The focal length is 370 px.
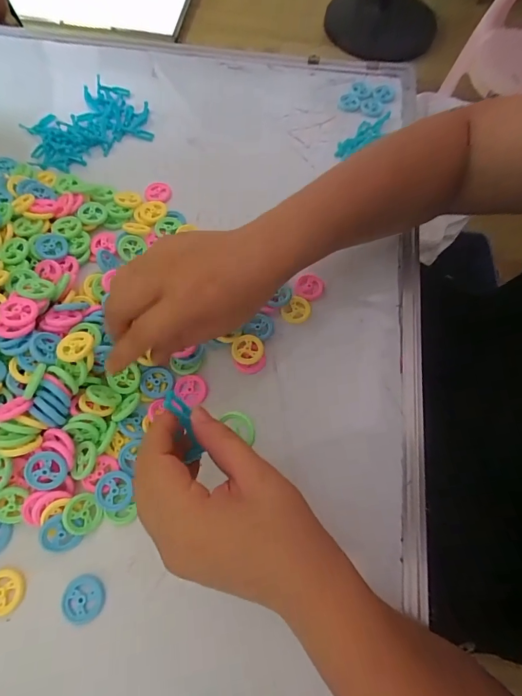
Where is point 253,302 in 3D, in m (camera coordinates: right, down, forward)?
(-0.005, -0.033, 0.274)

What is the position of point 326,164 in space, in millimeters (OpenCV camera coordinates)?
(81, -230, 468)

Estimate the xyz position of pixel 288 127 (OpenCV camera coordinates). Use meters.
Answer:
(0.035, -0.287, 0.488)

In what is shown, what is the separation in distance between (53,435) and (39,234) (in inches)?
8.43

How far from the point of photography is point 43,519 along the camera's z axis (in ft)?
0.931

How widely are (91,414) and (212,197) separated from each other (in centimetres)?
29.7

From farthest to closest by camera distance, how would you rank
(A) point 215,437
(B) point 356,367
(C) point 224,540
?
1. (B) point 356,367
2. (A) point 215,437
3. (C) point 224,540

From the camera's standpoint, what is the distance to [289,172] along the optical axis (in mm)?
467

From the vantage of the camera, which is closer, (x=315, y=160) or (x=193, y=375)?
(x=193, y=375)

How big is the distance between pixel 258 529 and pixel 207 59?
622 mm

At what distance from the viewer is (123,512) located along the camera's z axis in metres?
0.302

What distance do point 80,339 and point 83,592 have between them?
193mm

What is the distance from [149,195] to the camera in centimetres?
43.3

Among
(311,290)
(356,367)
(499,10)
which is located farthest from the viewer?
(499,10)

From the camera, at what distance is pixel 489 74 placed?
1.046 meters

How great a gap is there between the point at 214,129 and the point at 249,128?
4.8cm

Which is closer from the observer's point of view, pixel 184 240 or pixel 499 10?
pixel 184 240

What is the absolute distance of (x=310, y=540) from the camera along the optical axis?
196 millimetres

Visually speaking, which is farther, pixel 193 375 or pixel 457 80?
pixel 457 80

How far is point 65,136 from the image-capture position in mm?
454

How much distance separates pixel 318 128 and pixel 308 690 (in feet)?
1.913

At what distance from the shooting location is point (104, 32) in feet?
4.573

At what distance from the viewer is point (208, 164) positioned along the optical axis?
47.9cm
